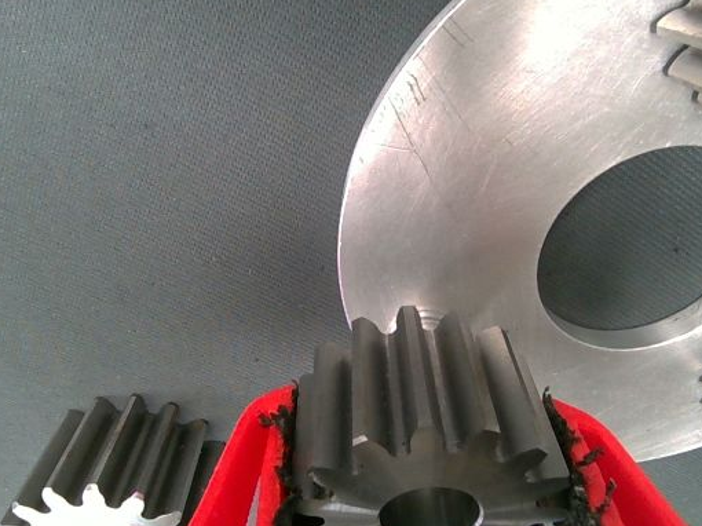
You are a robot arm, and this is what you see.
The depth of the larger gear at [426, 461] is 3 in.
In this photo, of point [259, 238] and point [165, 25], the more distant one is point [259, 238].
The actual distance between point [70, 160] and the larger gear at [426, 461] is close to 4 in.
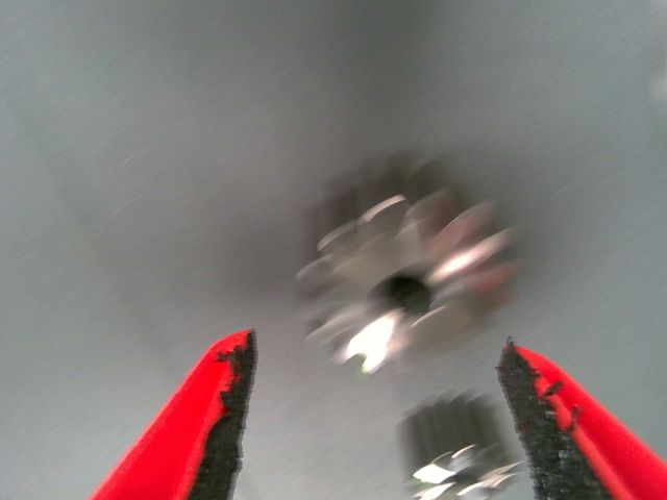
The depth of point [361, 199] is 5 in.
In this photo, of point [505, 190] and point [131, 81], the more distant one is point [505, 190].
The actual distance between point [505, 190] and point [131, 81] is close to 4 in.
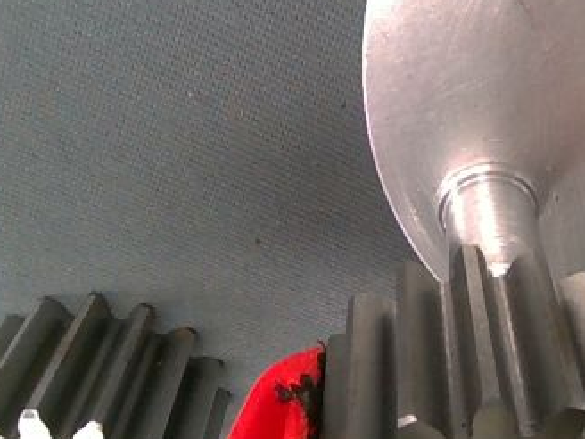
The depth of the disc at [582, 82] is 4 in.
In this photo, of point [184, 88] and the larger gear at [491, 436], the more distant one is point [184, 88].
The actual distance between point [41, 350] and the disc at [582, 82] is close to 4 in.
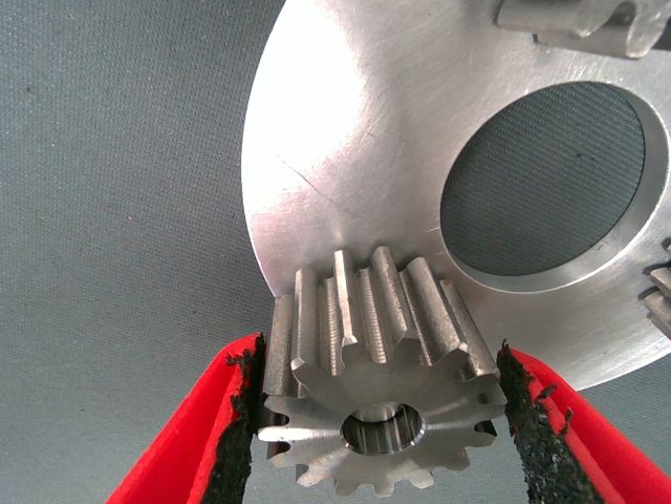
The depth of point [24, 214] is 4 in.
The actual distance between the larger gear at [383, 404] and point [211, 341] is close to 2 in.
